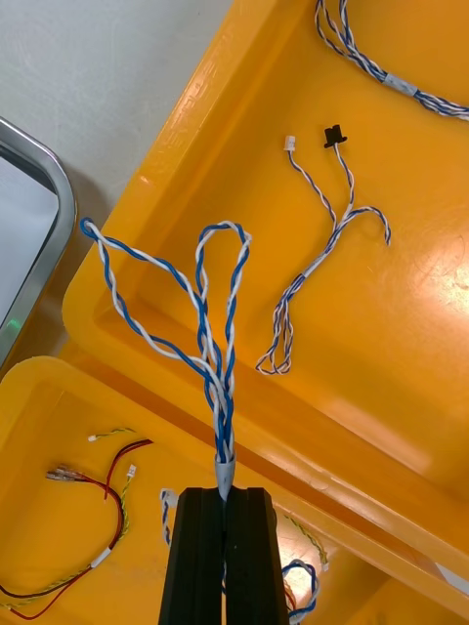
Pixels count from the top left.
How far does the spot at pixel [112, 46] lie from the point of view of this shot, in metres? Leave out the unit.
0.225
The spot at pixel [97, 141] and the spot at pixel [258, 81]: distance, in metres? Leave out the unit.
0.104
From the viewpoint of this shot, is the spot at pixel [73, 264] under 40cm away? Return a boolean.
True
